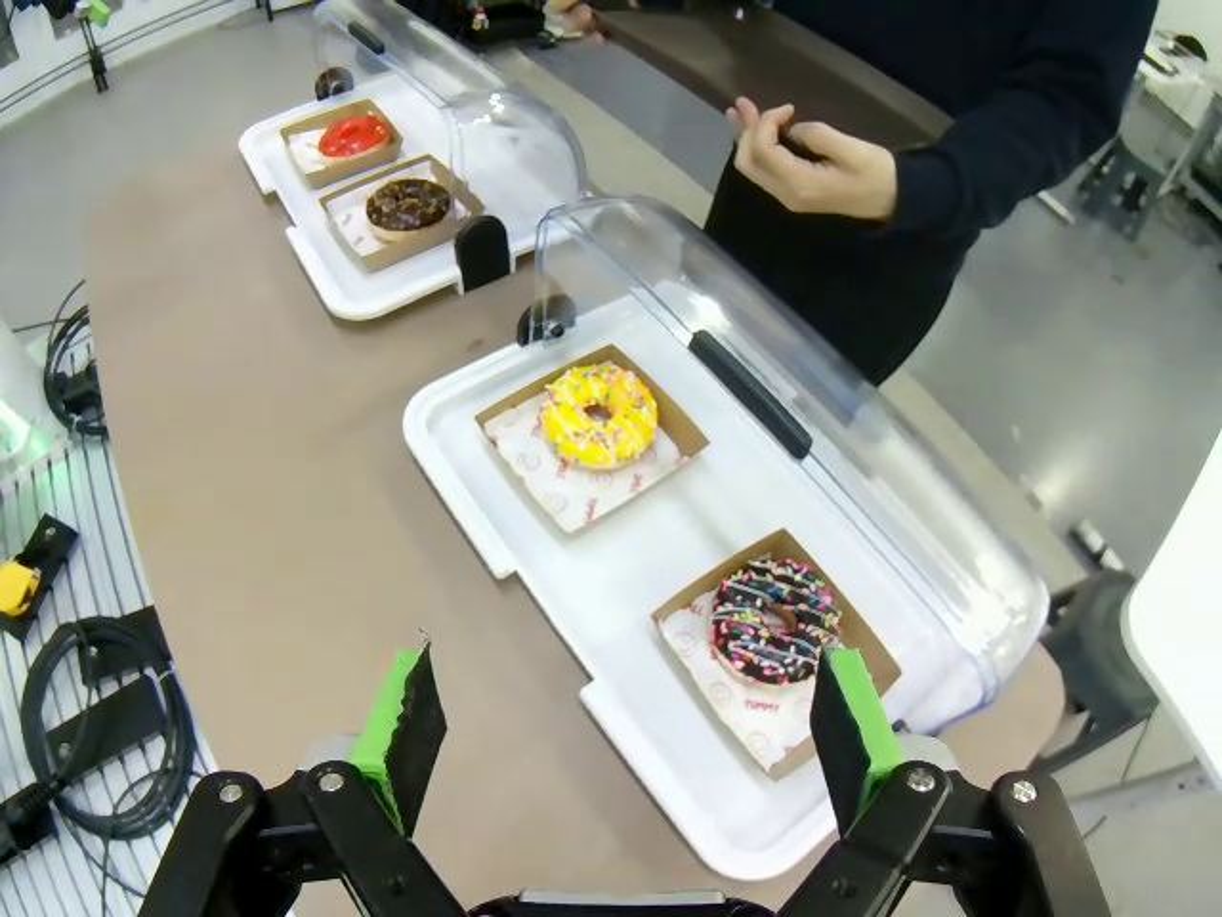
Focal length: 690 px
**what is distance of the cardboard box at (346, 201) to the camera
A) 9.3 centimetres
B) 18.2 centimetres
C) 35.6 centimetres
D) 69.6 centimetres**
D) 69.6 centimetres

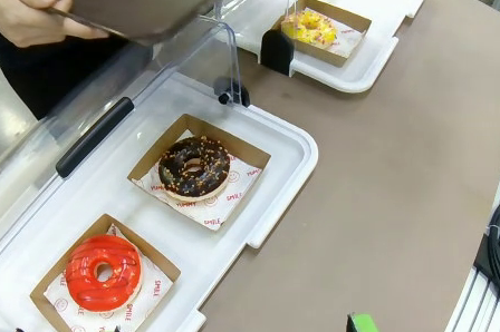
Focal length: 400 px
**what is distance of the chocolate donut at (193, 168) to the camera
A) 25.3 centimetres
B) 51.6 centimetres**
B) 51.6 centimetres

